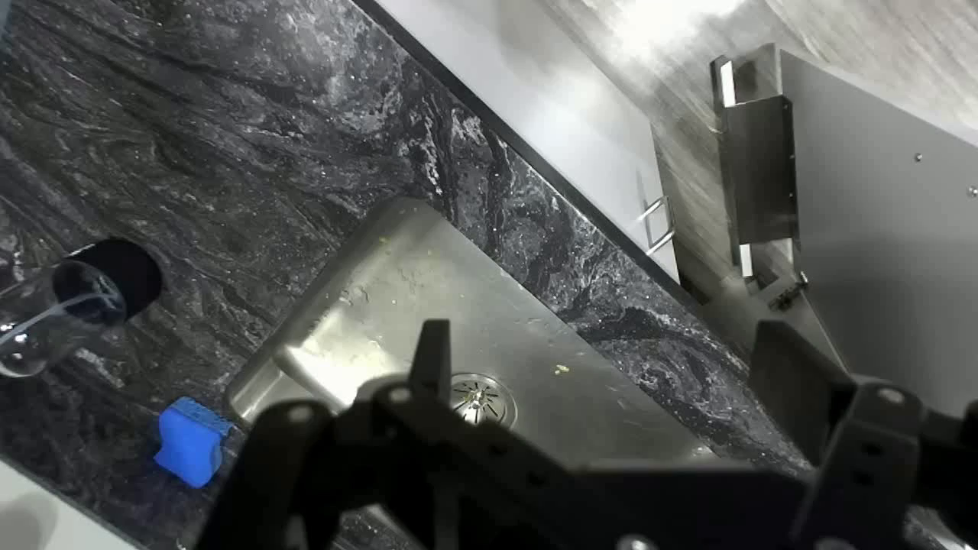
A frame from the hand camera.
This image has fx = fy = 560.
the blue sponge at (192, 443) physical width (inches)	3.4
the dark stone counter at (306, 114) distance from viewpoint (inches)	18.3
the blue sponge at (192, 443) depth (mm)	655
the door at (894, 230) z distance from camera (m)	0.653
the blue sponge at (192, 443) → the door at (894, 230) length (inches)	33.7
